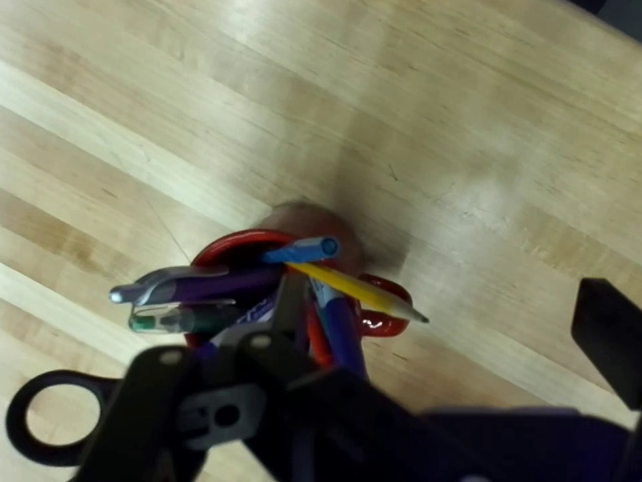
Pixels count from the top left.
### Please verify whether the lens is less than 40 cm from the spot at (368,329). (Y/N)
Y

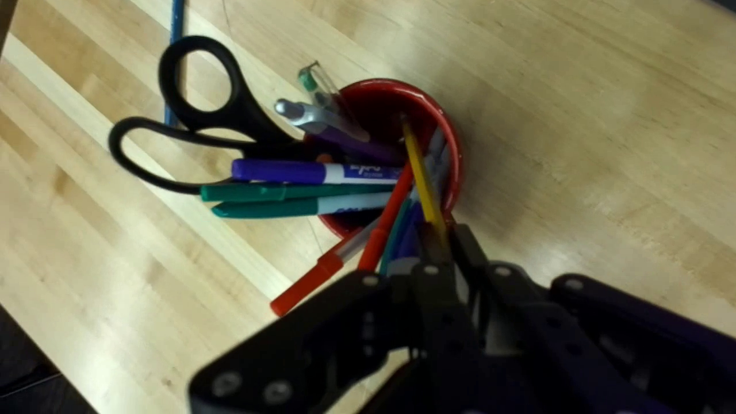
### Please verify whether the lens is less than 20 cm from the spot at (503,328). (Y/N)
Y

